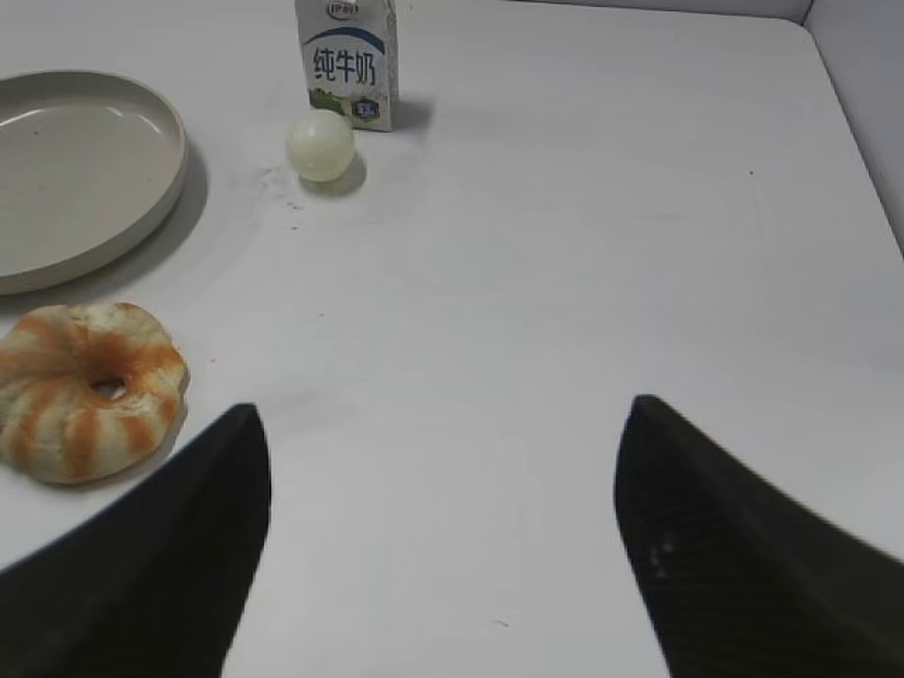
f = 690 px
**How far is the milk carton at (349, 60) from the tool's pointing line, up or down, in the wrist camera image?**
3.5 centimeters up

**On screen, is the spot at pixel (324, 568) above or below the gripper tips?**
below

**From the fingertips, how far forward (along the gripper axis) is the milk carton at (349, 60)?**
39.3 centimeters

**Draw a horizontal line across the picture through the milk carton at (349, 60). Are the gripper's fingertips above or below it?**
below

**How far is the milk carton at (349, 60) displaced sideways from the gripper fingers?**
5.8 centimeters left

